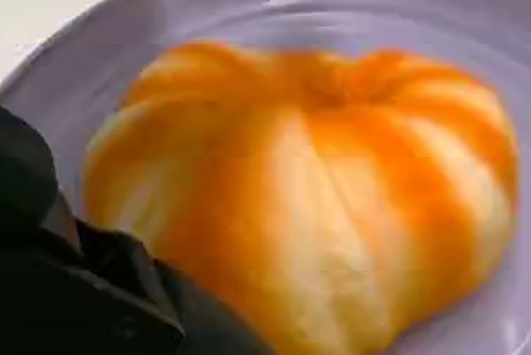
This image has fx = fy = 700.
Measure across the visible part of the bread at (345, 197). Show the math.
True span ≈ 9.8 cm
Opposite edges: (162, 53), (469, 294)
Span in the image = √((469 - 162)² + (294 - 53)²) = 390 px
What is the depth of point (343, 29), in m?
0.22
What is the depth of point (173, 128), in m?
0.16
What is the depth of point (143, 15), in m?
0.23
